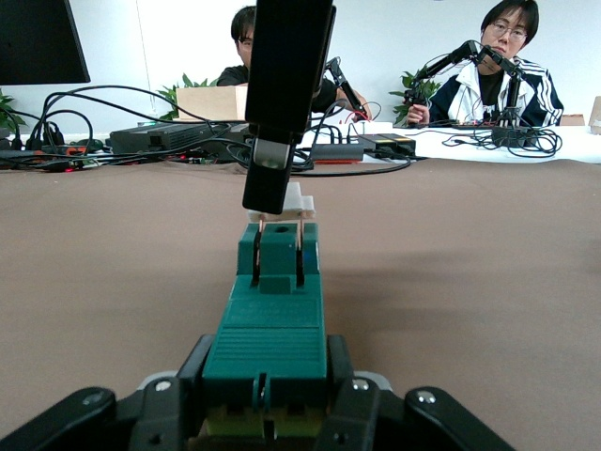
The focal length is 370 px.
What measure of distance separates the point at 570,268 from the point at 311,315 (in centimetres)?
21.0

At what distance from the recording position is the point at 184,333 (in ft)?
0.640

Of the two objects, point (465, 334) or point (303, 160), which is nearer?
point (465, 334)

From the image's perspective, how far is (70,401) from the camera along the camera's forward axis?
0.105 metres

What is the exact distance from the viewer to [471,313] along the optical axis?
0.206 meters

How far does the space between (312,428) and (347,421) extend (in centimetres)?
4.4

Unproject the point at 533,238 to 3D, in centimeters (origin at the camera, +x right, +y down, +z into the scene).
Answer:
(19.6, 0.7, 30.6)

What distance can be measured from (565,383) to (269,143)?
16.8 cm

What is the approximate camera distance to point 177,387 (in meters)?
0.115

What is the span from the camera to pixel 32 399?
6.07 inches

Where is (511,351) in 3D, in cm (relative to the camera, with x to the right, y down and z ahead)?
(10.2, 6.0, 17.6)

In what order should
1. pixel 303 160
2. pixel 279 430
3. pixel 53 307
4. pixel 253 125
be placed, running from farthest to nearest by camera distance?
pixel 303 160 → pixel 53 307 → pixel 253 125 → pixel 279 430

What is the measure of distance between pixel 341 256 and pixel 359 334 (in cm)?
9.5

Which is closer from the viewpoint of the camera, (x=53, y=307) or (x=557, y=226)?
(x=53, y=307)

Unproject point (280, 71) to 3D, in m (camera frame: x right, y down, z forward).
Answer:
(-0.009, -0.065, 0.150)

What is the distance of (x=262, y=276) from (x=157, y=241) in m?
0.182

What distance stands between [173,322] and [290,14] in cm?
16.5

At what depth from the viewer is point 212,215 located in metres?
0.378

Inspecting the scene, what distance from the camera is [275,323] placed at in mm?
150

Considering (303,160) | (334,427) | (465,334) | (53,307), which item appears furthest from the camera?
(303,160)

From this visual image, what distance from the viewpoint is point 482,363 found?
169 mm

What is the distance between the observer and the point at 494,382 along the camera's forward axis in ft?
0.517
